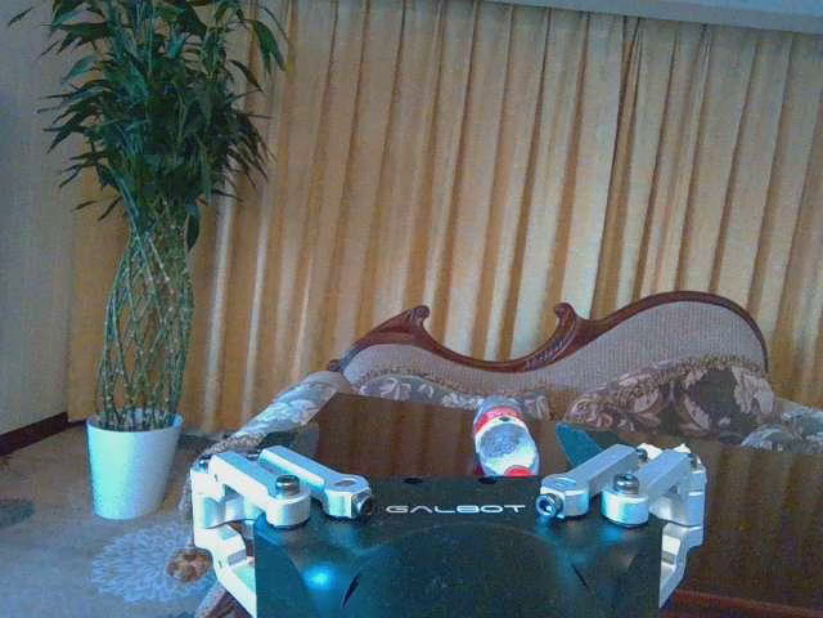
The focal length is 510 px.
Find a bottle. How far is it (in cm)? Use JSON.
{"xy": [504, 444], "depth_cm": 55.1}
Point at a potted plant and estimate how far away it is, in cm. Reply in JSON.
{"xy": [156, 86], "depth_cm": 171.7}
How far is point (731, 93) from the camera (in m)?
2.443
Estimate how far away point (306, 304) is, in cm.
258.2
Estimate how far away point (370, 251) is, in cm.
253.6
